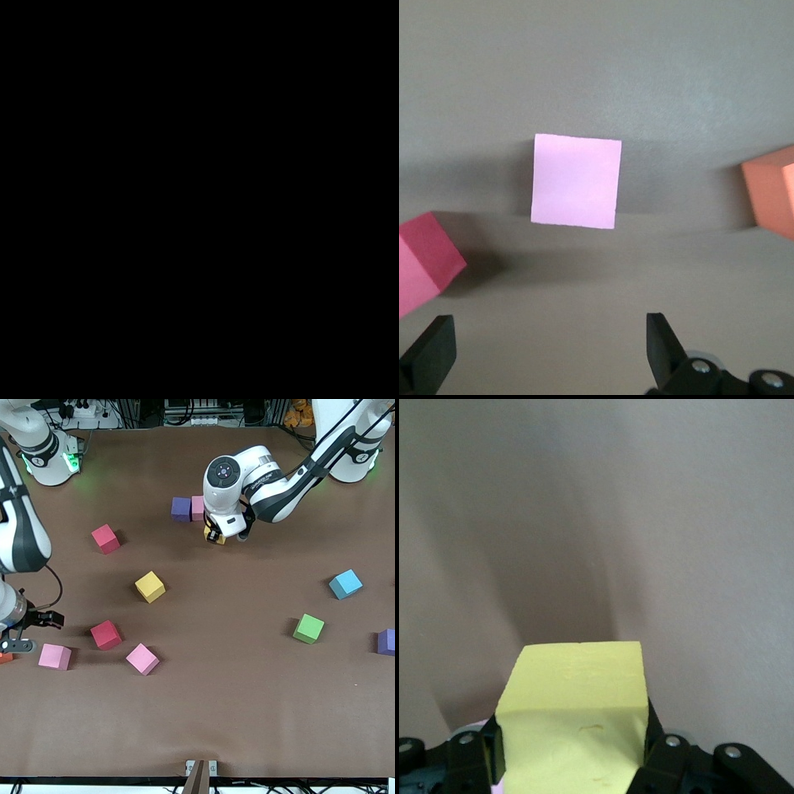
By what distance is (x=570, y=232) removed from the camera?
29.2 cm

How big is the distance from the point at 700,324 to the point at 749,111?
0.195m

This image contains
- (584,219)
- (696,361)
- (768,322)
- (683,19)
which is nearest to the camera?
(696,361)

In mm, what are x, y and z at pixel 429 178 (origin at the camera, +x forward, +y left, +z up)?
(278, 148, 17)

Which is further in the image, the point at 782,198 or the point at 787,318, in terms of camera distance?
the point at 787,318

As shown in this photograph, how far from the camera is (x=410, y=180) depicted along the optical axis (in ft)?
0.911

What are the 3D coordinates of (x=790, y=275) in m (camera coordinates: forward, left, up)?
(0.307, -0.175, -0.071)

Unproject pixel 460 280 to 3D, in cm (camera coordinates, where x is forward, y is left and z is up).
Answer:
(29.4, 12.7, -7.8)

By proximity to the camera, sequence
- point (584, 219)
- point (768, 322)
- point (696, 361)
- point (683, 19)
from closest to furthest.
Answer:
point (696, 361) → point (584, 219) → point (683, 19) → point (768, 322)

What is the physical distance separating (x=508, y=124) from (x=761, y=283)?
0.268 metres

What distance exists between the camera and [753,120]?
0.932 ft

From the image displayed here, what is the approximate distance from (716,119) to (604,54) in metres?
0.110

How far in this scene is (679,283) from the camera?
11.95 inches

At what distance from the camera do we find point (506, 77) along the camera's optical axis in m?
0.268

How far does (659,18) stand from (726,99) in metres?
0.086

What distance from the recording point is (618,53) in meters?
0.270

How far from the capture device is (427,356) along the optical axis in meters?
0.115

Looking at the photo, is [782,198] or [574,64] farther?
[574,64]

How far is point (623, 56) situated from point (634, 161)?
8.7cm

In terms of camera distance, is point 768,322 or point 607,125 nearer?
point 607,125

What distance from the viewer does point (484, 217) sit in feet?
0.939

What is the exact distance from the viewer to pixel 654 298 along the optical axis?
0.999ft

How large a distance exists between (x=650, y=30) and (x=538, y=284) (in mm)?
240
